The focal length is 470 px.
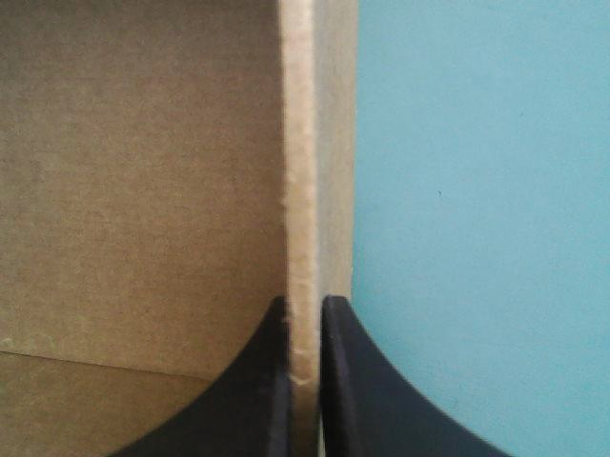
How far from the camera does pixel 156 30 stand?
168 mm

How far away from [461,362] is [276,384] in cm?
28.4

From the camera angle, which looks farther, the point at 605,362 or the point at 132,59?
the point at 605,362

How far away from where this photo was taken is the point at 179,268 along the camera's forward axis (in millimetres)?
186

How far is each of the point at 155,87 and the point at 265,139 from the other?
4.4cm

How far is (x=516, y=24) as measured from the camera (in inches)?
14.37

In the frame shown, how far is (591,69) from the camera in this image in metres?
0.35

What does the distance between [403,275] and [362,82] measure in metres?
0.15

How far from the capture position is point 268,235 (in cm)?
18.0

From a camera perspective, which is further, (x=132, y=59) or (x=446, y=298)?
(x=446, y=298)

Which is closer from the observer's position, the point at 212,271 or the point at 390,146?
the point at 212,271

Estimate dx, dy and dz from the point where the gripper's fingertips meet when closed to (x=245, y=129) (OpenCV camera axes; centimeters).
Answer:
(-2.3, -6.0, 5.2)

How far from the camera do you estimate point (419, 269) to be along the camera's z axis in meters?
0.34

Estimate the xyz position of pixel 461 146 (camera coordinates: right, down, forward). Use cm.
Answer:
(11.8, -4.5, 35.3)

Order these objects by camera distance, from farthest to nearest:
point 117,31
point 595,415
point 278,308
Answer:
point 595,415, point 117,31, point 278,308

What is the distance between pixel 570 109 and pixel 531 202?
0.08m

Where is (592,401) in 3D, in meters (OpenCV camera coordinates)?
(0.192, 0.130, 0.315)

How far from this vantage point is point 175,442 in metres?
0.06

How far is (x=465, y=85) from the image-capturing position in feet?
1.18

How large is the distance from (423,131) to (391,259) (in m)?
0.10

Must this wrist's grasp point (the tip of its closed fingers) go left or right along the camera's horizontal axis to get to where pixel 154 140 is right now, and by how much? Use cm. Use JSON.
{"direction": "left", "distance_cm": 5.7}

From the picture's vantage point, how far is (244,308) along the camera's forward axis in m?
0.19

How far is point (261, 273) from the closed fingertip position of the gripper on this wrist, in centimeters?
6.4

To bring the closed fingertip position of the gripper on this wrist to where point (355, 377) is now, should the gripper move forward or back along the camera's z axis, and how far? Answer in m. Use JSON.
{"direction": "back", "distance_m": 0.041}

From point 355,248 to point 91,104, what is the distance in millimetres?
220

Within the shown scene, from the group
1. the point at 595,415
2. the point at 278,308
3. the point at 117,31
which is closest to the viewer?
the point at 278,308

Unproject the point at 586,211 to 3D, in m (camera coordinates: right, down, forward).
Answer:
(0.201, 0.004, 0.338)
